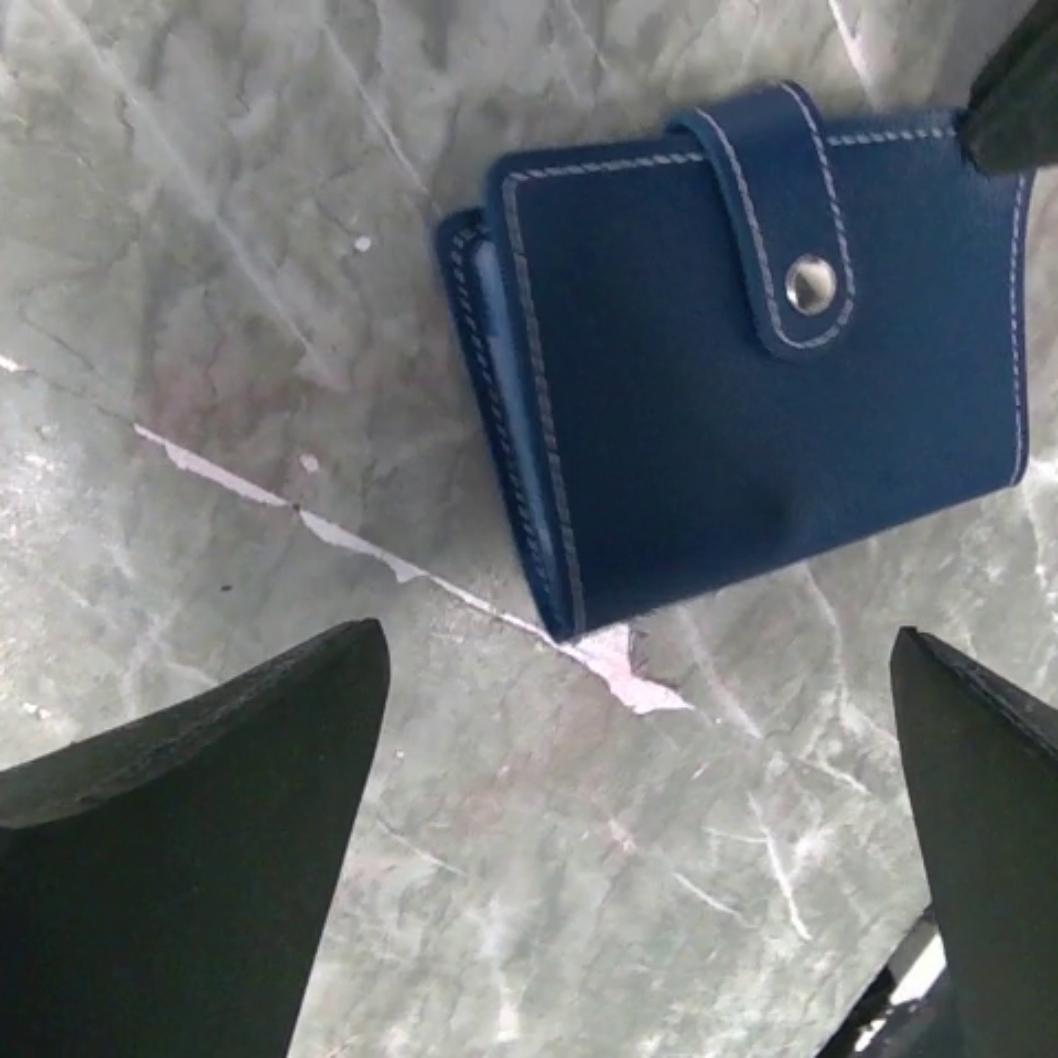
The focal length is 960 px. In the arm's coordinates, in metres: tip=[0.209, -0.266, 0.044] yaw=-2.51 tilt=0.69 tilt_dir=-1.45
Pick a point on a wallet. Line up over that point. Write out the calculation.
Wallet: at (732, 285)
Spot straight below the gripper: (607, 613)
Offset right in the image ≈ 0.023 m
Offset up in the image ≈ 0.054 m
Image right, in the arm's axes = (cos(yaw), sin(yaw)) = (cos(-2.51), sin(-2.51)) = (-0.807, -0.590)
Image up, in the arm's axes = (-sin(yaw), cos(yaw)) = (0.590, -0.807)
Move = offset right * image right + offset up * image up = 0.023 * (-0.807, -0.590) + 0.054 * (0.590, -0.807) = (0.013, -0.057) m
New position = tip + move = (0.209, -0.266) + (0.013, -0.057) = (0.222, -0.323) m
Length of the move = sqrt(0.013^2 + (-0.057)^2) = 0.058 m
Lined up before moving (within 0.02 m)? 0.058 >= 0.02, so no
